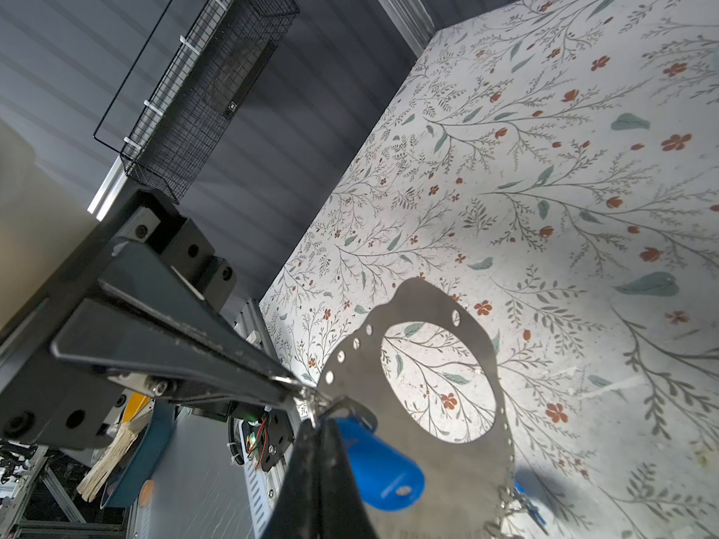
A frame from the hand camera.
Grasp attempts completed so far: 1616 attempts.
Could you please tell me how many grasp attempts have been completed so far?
1616 attempts
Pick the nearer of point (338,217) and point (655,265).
point (655,265)
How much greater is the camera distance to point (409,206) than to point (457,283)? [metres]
0.116
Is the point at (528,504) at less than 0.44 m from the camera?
yes
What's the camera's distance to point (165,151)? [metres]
0.543
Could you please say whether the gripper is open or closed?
Closed, or nearly so
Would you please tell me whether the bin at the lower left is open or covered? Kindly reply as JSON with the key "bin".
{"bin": "open"}
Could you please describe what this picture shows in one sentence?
A dark robotic gripper is at a thin grey metal plate with a large oval opening and a blue piece beside it, over a white surface patterned with flowers and leaves, with a grey ribbed wall and a wire basket behind.
